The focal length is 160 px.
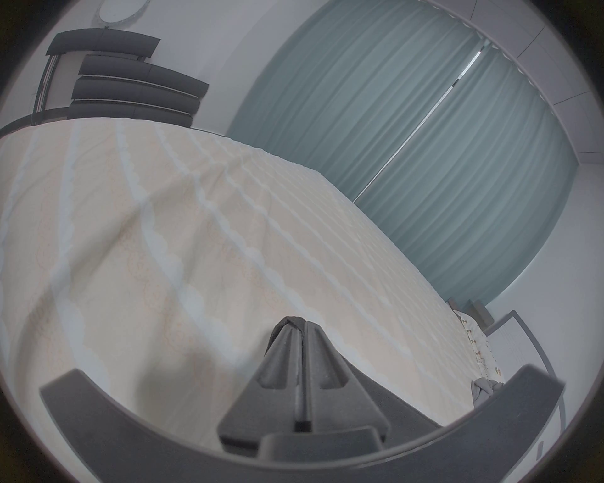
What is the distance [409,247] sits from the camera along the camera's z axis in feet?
3.945

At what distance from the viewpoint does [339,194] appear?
0.903 meters

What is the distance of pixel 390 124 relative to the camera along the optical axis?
1003 millimetres

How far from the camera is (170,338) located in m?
0.068

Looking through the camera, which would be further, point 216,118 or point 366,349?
point 216,118

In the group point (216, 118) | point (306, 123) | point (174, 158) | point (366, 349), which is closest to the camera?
point (366, 349)

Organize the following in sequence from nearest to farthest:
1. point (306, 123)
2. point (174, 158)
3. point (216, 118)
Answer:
point (174, 158)
point (306, 123)
point (216, 118)

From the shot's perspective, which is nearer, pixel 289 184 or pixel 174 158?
pixel 174 158

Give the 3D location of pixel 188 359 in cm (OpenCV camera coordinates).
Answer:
(-6.3, 6.6, 6.7)

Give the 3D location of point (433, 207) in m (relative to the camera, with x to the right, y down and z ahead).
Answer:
(1.035, -0.264, 1.045)

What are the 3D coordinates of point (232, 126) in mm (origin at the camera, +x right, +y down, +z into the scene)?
(-800, -1340, 1587)

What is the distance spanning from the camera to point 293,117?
1296 mm

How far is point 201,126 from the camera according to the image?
137.0 centimetres

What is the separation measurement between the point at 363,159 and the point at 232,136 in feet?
4.870

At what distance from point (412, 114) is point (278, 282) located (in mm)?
1545

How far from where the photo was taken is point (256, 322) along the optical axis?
0.112m

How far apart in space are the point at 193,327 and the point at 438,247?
1.570 meters

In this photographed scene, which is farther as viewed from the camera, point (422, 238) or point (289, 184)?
point (422, 238)

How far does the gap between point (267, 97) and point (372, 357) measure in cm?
204.6

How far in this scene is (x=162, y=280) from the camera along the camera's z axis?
0.285 feet

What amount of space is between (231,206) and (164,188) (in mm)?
82

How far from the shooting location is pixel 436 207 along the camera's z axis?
103.4cm

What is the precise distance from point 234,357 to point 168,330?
4.3cm
